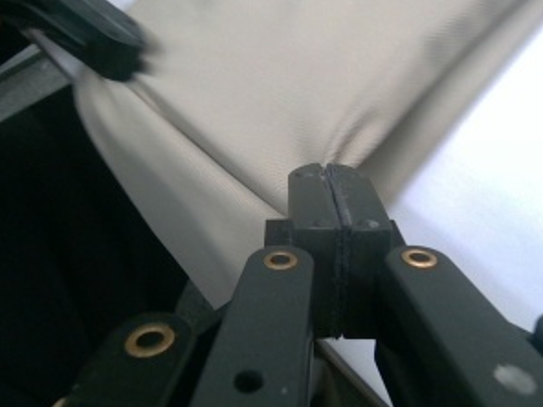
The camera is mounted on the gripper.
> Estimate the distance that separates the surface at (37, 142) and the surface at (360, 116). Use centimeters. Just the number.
28.3
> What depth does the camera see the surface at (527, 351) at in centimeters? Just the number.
5.0
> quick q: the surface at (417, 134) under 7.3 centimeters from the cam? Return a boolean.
false
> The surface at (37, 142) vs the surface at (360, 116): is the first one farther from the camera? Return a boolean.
true
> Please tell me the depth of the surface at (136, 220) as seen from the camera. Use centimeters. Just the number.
31.9
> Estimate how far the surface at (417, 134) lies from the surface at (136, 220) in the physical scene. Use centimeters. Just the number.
23.6
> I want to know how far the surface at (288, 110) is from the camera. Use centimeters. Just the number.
15.5
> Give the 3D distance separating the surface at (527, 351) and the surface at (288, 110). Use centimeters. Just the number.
12.2
